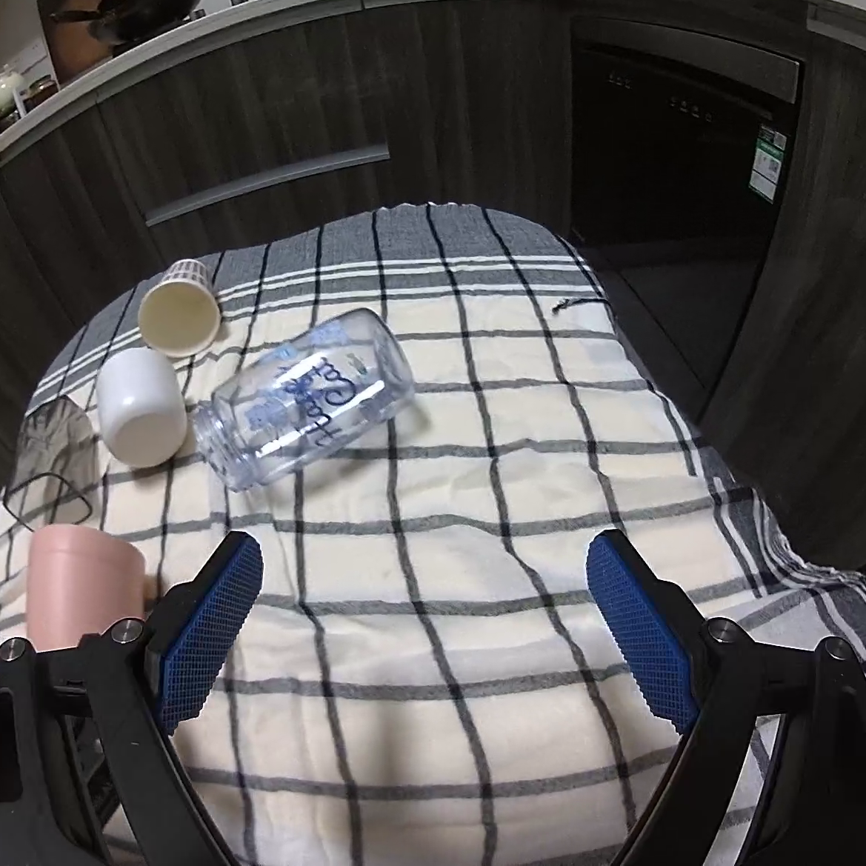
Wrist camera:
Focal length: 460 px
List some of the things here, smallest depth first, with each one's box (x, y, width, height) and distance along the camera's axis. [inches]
1. pink cup: [26, 524, 118, 128]; 6.3 in
2. clear plastic bottle: [192, 309, 222, 182]; 9.1 in
3. white cup: [96, 347, 92, 120]; 9.9 in
4. paper cup: [138, 259, 83, 99]; 13.5 in
5. black dishwasher: [572, 20, 228, 399]; 18.6 in

